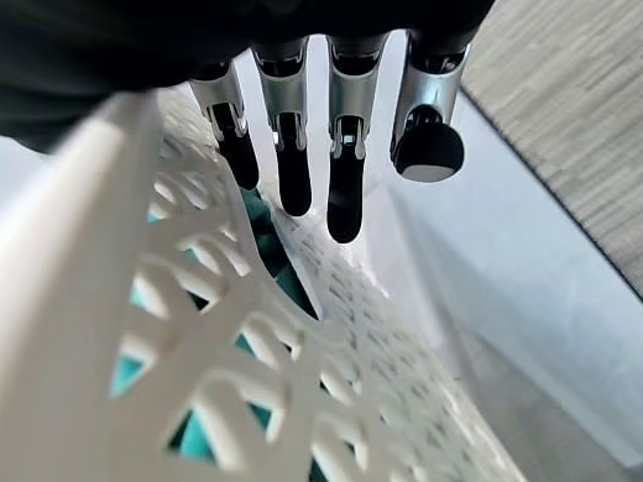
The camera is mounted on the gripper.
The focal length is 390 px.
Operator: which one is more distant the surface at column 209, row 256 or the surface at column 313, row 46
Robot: The surface at column 313, row 46
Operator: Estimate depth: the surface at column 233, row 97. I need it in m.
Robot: 0.155 meters
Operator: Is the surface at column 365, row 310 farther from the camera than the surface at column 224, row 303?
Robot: Yes
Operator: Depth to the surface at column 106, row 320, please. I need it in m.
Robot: 0.060 meters
